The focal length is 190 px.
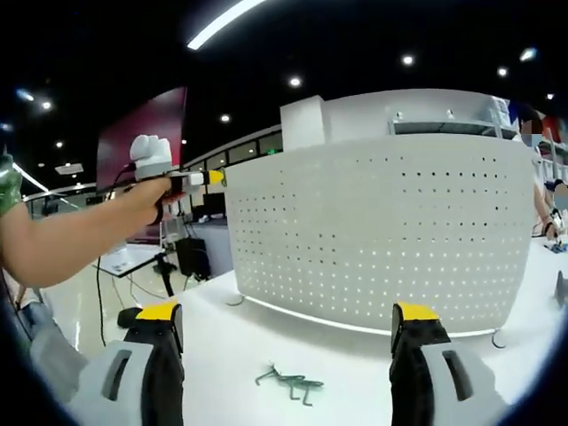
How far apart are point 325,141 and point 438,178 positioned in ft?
8.26

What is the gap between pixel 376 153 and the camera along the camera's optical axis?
26.4cm

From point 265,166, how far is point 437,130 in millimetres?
2532

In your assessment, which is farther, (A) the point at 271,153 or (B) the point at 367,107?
(A) the point at 271,153

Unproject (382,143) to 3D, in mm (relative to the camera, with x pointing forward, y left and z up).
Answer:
(254, -152, 122)

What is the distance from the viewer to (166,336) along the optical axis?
61 mm

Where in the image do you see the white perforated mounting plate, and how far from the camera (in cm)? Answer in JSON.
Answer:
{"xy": [382, 231], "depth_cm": 27.9}

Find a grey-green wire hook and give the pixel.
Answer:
(288,383)

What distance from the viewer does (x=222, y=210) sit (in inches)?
115.08

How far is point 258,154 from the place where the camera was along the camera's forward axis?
3.99 meters

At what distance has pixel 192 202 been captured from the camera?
5.07 m

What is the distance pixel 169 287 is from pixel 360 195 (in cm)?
93.7

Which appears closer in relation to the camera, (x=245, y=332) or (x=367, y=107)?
(x=245, y=332)

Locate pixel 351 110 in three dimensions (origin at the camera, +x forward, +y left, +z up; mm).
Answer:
(2404, -988, 1675)

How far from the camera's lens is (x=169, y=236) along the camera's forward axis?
441.8cm

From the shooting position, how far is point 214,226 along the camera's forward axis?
7.671 ft

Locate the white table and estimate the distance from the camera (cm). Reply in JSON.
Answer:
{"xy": [222, 342], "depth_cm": 31.6}

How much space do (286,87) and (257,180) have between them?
3.16 metres

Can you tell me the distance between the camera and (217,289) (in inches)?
22.06

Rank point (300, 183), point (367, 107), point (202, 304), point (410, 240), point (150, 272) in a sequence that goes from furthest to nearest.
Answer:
point (150, 272), point (367, 107), point (202, 304), point (300, 183), point (410, 240)
